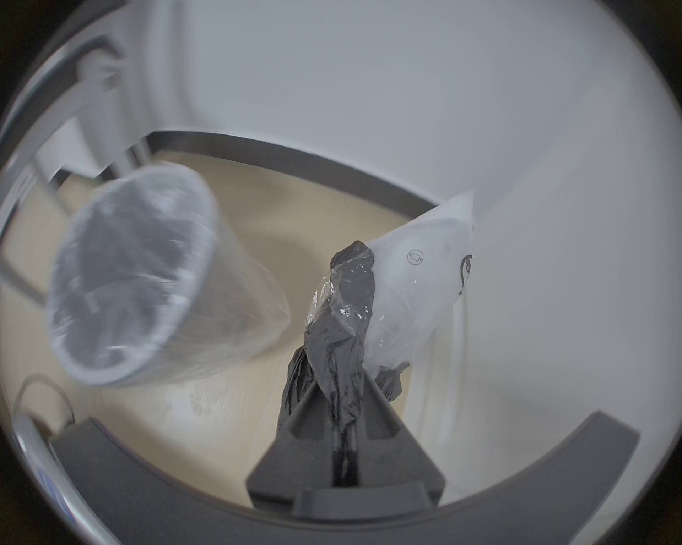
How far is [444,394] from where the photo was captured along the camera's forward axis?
0.724 ft

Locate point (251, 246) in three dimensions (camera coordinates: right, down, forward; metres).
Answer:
(-0.202, -0.060, 0.388)

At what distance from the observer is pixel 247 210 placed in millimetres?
428

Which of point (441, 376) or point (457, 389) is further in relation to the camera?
point (441, 376)

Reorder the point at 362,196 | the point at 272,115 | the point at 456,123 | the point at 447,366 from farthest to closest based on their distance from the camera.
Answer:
the point at 362,196
the point at 272,115
the point at 456,123
the point at 447,366

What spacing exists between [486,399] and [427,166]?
49.7cm

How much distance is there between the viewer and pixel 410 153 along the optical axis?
39.3cm

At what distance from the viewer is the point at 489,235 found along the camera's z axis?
0.788ft

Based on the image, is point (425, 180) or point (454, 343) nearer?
point (454, 343)

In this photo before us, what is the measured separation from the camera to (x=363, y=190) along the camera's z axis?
1.699ft

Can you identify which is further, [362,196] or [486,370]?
[362,196]

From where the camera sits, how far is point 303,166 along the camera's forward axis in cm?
49.3

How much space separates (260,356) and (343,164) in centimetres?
50.3

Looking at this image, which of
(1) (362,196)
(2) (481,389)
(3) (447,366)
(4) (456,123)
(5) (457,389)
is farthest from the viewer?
(1) (362,196)

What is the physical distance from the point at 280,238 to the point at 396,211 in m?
0.363

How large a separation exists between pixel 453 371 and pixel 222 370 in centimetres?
38.0

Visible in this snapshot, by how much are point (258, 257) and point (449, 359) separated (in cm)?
40.9

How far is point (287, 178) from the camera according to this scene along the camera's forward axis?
0.512m

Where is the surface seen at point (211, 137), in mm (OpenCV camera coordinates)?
(-422, -439, 432)

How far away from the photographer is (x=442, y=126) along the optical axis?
1.028 feet

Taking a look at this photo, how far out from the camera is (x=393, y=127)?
1.148 ft

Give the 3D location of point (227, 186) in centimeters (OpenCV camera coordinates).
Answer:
(-32.7, -25.2, 44.9)

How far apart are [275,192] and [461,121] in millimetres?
501
